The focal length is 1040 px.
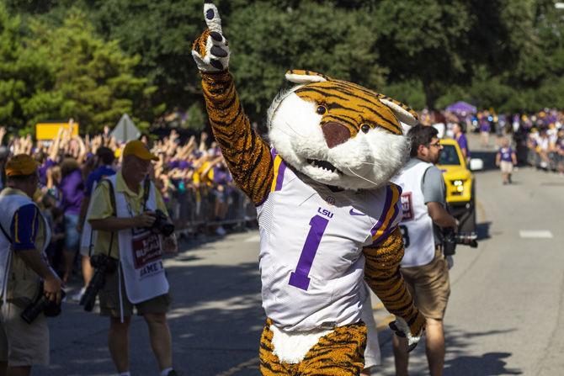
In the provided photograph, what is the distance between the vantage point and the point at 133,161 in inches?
289

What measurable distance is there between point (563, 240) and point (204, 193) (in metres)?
6.32

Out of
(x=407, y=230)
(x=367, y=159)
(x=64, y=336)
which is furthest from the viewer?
(x=64, y=336)

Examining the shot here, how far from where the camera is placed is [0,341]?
21.1 feet

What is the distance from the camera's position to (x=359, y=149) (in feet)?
14.1

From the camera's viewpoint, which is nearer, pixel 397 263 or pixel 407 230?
pixel 397 263

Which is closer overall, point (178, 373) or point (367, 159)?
point (367, 159)

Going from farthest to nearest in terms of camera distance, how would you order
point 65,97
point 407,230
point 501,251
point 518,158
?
point 518,158, point 65,97, point 501,251, point 407,230

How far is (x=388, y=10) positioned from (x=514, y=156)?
39.0 ft

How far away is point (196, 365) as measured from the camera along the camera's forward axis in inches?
326

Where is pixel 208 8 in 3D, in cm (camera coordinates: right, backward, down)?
(-29, -407, -70)

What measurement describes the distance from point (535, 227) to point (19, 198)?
1498 centimetres

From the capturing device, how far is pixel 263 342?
463cm

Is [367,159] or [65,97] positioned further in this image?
[65,97]

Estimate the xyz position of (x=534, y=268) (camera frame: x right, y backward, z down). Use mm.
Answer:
(3378, -13867, 1079)

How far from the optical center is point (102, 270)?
7.21 m

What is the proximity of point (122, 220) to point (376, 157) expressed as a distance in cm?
327

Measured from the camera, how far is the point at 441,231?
24.1ft

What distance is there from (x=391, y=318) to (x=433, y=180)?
3.36 metres

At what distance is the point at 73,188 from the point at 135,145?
223 inches

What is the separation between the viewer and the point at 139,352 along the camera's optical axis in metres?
8.77

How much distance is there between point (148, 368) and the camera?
8.18 m

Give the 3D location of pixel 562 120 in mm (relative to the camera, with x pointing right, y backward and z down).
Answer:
(13797, -51031, -3310)
